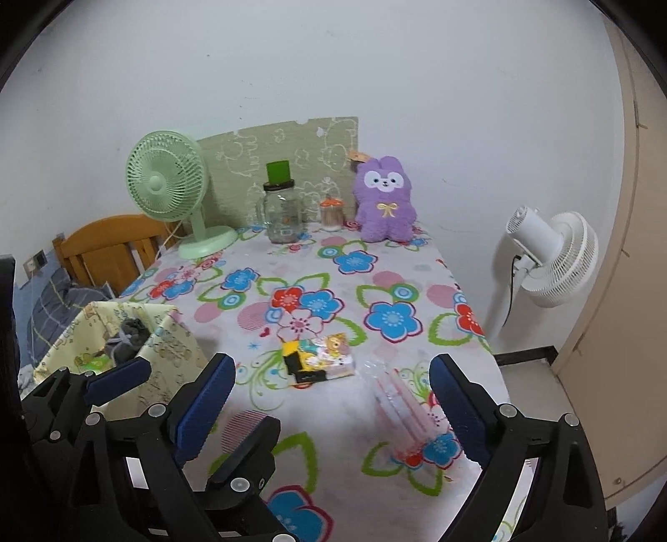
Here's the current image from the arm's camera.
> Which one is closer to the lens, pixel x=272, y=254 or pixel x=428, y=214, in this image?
pixel x=272, y=254
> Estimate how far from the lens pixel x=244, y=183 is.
64.8 centimetres
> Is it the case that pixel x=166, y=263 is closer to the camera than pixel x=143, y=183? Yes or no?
no
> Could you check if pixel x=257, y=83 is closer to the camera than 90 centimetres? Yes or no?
yes
